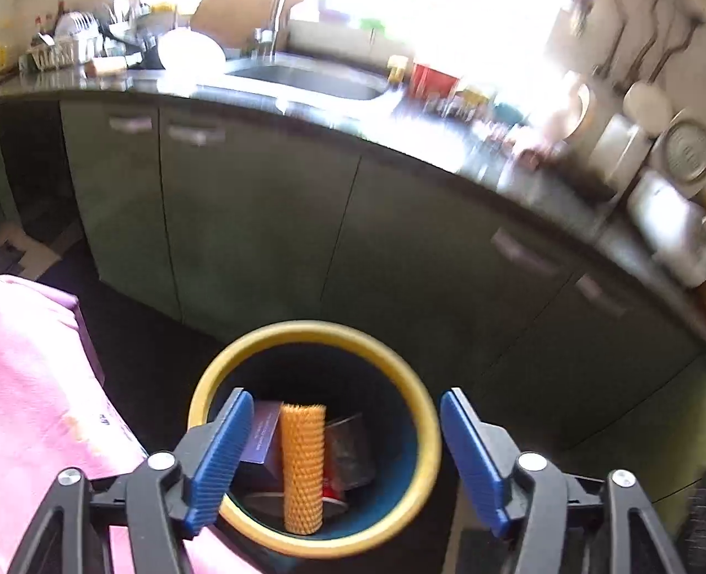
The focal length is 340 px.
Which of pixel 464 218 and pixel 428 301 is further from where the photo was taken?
pixel 428 301

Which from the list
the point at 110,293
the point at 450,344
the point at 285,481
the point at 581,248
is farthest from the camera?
the point at 110,293

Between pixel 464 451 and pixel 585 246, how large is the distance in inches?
21.00

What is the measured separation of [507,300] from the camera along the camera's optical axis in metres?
0.59

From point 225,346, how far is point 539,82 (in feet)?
4.04

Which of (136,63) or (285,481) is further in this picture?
(136,63)

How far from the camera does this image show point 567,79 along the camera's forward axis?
0.63 metres

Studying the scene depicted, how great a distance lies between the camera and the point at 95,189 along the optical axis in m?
0.69

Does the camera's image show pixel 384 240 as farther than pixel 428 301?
No

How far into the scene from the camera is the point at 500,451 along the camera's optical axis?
0.08 meters

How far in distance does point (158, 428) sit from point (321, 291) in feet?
1.99

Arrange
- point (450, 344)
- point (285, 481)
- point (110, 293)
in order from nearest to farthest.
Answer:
1. point (285, 481)
2. point (450, 344)
3. point (110, 293)

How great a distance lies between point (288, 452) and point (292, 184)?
42.8 centimetres

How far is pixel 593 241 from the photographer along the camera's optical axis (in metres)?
0.46

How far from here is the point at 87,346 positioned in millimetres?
407

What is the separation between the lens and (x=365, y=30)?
0.80m

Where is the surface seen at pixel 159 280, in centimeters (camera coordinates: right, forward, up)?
(-55.8, 86.9, 2.7)

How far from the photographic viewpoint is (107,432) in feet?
0.60

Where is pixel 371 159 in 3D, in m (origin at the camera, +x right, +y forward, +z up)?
(0.029, 0.494, 0.196)

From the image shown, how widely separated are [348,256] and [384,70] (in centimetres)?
64.3

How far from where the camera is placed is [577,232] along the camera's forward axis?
462 mm

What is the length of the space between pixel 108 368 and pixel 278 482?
85.8 centimetres

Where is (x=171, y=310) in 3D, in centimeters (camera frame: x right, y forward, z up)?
(-57.6, 96.6, -6.6)
